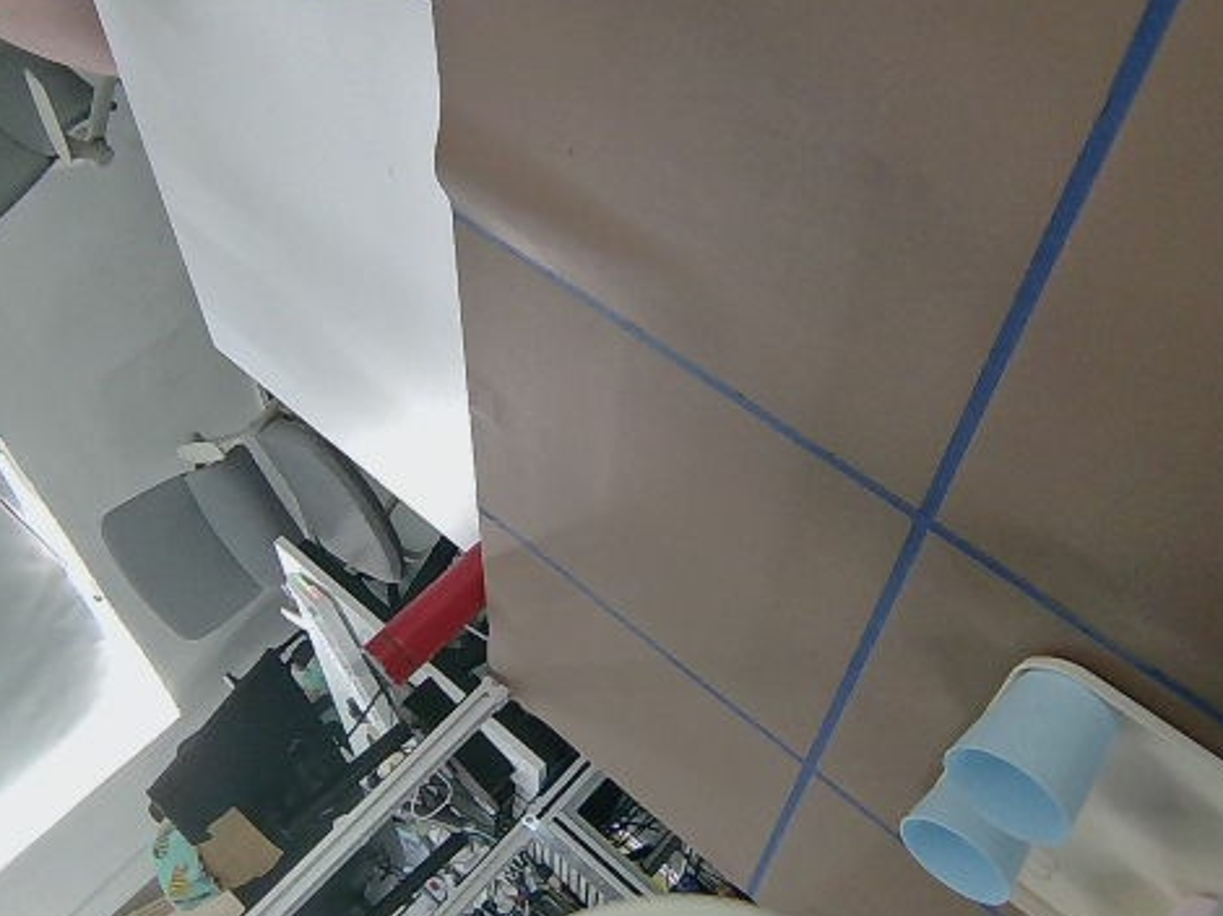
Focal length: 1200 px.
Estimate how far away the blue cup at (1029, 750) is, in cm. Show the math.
Actual span ≈ 9.6 cm
Edge pixels: (994, 822), (1066, 678)
Span in the image = √((1066 - 994)² + (822 - 678)²) = 161 px
Distance = focal length × actual span / span in the image = 1200 × 9.6 / 161 = 71.6 cm
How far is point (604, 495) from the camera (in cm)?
99.3
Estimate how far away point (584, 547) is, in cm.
108.8
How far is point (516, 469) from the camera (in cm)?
107.9
